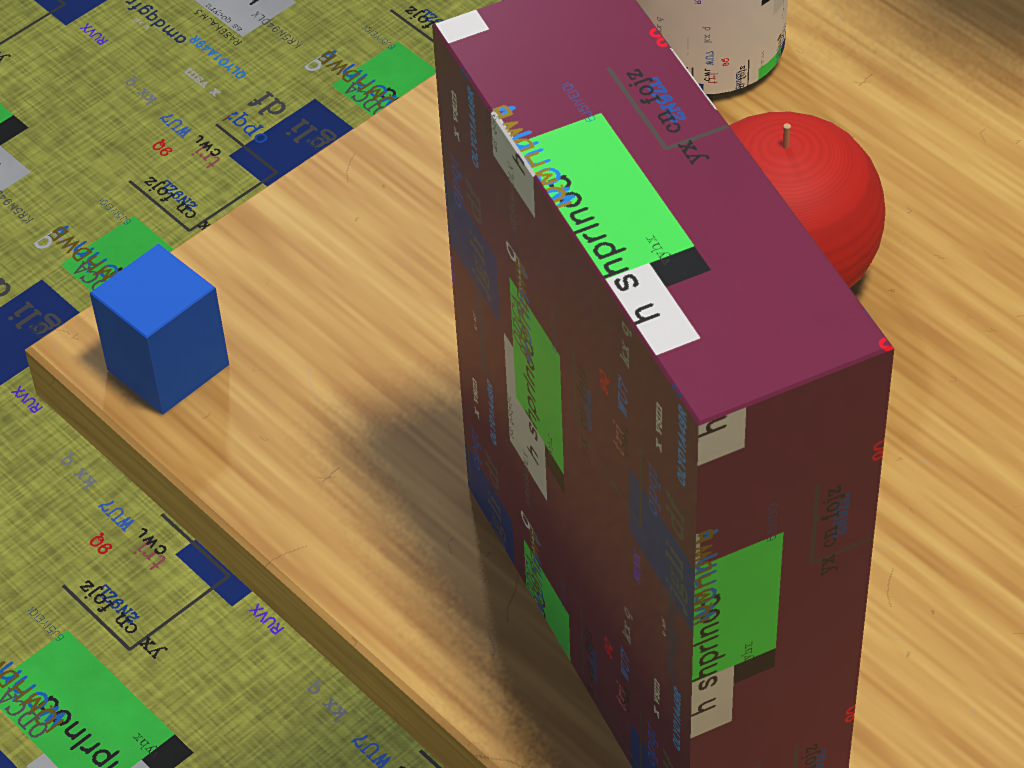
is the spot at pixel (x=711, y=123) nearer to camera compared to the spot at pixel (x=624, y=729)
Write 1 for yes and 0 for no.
1
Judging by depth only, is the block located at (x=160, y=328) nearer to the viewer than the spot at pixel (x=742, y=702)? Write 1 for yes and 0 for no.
0
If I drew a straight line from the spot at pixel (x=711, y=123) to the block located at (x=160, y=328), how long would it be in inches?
10.7
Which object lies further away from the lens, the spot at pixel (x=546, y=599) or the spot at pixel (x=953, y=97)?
spot at pixel (x=953, y=97)
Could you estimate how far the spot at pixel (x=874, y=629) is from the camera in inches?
36.8
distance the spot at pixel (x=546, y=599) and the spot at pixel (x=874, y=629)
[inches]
4.4
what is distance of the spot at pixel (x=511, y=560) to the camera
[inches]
37.7
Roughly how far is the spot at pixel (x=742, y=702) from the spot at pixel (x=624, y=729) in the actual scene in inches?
3.2
